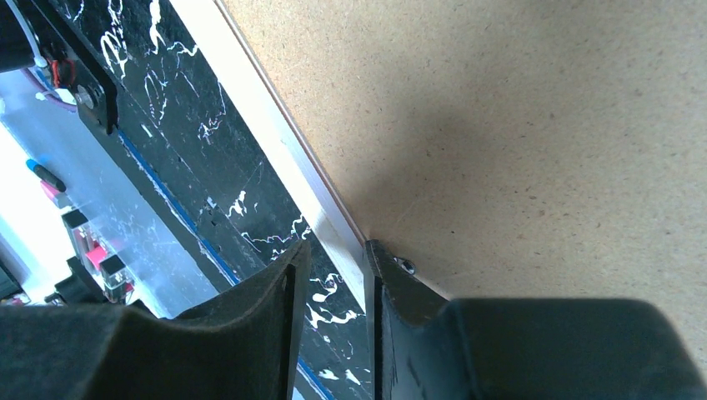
Question: Depth to the surface at (x=544, y=32), please. I need it in centimetres. Digits only.
Answer: 7.8

Question: Looking at this photo, what's the depth of the surface at (x=295, y=250)? I need it in centimetres. Digits only.
Answer: 13.1

Question: how far between the surface at (x=402, y=216) and the surface at (x=544, y=32)
I need it in centimetres. Digits only.
Answer: 7.4

Question: Which one is more in the foreground, the surface at (x=77, y=17) or the surface at (x=371, y=250)?
Answer: surface at (x=371, y=250)

Question: Can you tell how far the surface at (x=122, y=196) is from the camera? I need it in centimetres. Digits only.
Answer: 41.1

